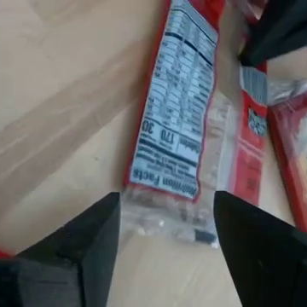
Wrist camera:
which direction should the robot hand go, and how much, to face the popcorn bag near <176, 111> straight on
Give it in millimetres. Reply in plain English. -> 9 mm to the right and 25 mm up, then it's aligned.
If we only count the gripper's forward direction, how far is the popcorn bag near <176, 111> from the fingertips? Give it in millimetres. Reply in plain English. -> Roughly 51 mm.
